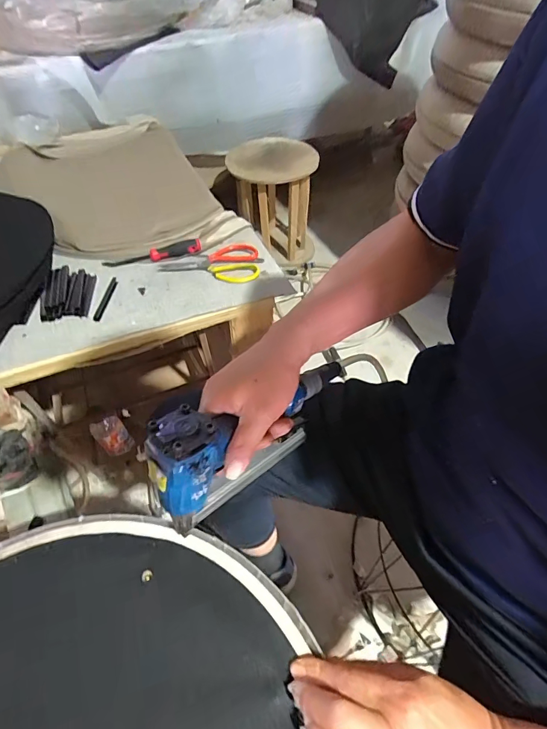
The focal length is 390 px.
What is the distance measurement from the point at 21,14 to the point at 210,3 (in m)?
0.507

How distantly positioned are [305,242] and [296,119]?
0.423 m

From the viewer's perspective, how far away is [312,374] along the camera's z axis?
0.452m

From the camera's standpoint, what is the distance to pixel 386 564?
2.364 feet

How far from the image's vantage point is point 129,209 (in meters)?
1.374

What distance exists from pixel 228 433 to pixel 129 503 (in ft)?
2.537

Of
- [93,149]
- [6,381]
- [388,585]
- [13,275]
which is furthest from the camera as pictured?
[13,275]

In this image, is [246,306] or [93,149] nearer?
[246,306]

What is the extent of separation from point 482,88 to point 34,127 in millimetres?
1195

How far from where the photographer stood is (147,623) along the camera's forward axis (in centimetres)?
36.4

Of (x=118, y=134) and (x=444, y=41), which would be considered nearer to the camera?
(x=444, y=41)

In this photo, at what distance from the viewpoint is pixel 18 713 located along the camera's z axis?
1.061 feet

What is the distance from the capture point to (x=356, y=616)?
83.4cm

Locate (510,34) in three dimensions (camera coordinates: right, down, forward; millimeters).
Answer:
(459, -638, 757)

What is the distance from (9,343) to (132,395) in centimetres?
42.8

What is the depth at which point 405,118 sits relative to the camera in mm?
1772

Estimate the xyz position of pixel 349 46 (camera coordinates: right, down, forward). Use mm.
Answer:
(232, -978, 1202)

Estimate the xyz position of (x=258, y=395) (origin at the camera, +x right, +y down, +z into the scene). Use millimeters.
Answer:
(-14, 28, 350)

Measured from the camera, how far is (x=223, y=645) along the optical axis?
1.163 ft

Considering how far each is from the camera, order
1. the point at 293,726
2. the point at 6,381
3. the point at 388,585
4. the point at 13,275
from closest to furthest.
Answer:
the point at 293,726 < the point at 6,381 < the point at 388,585 < the point at 13,275

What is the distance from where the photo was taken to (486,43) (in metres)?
0.770

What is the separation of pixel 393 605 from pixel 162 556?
0.666 meters
